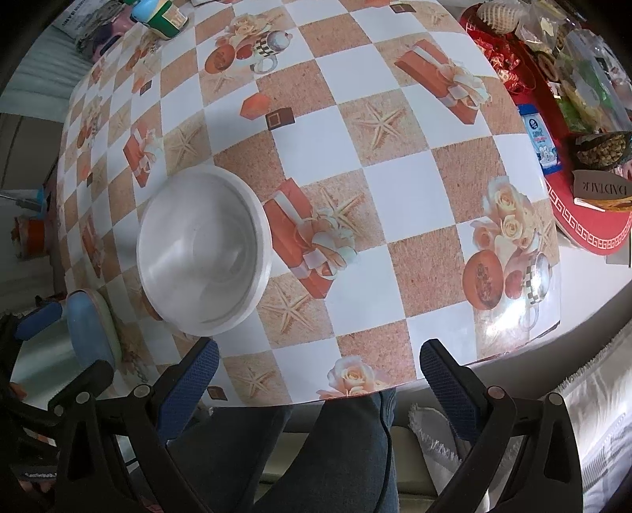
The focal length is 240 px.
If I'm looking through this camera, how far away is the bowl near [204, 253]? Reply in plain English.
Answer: The camera sees the bowl near [204, 253] at a depth of 20.9 centimeters.
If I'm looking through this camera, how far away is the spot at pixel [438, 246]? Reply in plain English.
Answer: The camera sees the spot at pixel [438, 246] at a depth of 17.9 centimeters.
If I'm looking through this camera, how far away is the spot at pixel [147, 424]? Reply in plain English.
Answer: The camera sees the spot at pixel [147, 424] at a depth of 4.6 centimeters.
